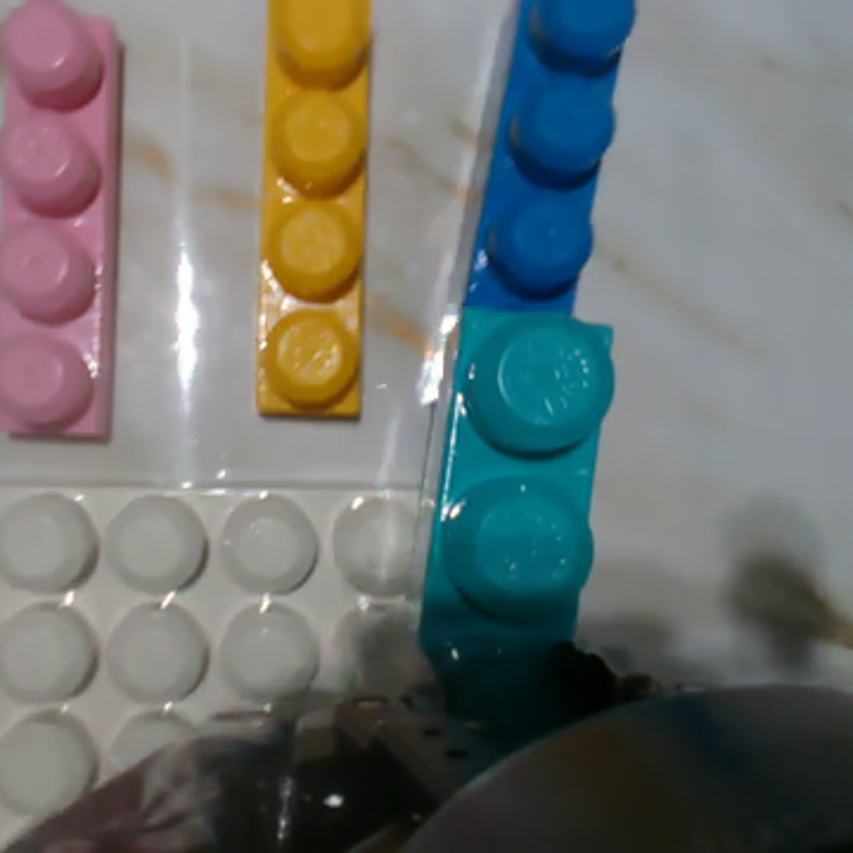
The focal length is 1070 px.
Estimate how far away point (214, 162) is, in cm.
33.9
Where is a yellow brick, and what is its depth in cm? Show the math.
Position in the image: (325, 306)
Edges: (261, 206), (363, 209)
Apparent size = √((363 − 261)² + (209 − 206)²) = 102 px
Real size ≈ 3.0 cm
Depth = focal length × real size / apparent size = 1070 × 3.0 / 102 = 31.5 cm
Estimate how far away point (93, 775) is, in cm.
30.4
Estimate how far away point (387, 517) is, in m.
0.297
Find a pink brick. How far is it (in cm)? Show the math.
Position in the image: (58, 143)
Edges: (1, 217), (117, 221)
Apparent size = √((117 − 1)² + (221 − 217)²) = 116 px
Real size ≈ 3.4 cm
Depth = focal length × real size / apparent size = 1070 × 3.4 / 116 = 31.4 cm
